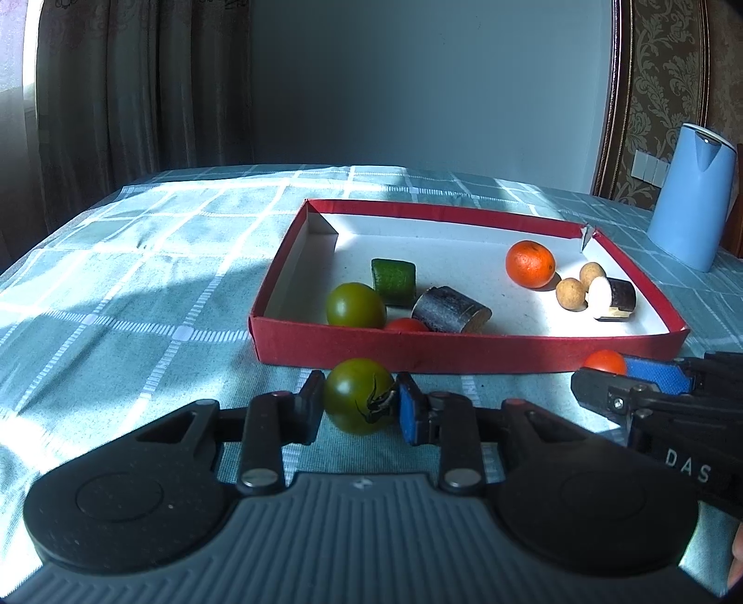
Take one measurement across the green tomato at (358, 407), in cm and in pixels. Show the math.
Actual span ≈ 3.2 cm
Endpoints: (358, 358), (358, 435)
Apparent span = 435 − 358 = 77 px
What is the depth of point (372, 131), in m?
1.087
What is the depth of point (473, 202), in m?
0.458
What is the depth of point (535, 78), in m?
0.832
